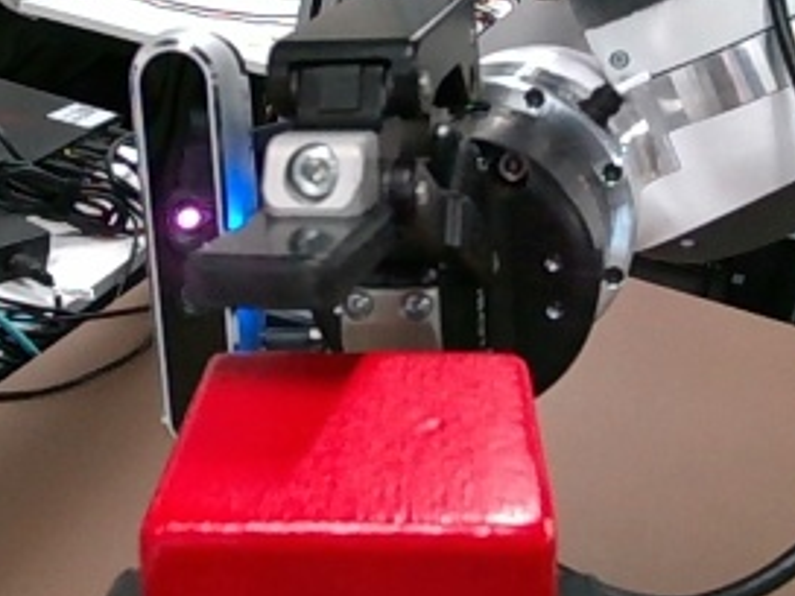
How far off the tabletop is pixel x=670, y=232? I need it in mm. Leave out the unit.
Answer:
331
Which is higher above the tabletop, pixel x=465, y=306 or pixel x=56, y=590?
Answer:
pixel x=465, y=306
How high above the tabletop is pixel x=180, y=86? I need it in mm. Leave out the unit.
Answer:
368
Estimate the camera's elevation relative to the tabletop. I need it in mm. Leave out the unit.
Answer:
427
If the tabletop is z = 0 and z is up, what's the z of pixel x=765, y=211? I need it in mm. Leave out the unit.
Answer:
344
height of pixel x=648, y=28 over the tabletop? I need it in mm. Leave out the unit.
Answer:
389
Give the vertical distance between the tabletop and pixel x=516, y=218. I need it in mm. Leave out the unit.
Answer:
341
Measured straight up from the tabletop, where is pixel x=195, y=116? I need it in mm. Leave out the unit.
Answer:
363
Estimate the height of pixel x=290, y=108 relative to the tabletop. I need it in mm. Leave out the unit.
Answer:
374
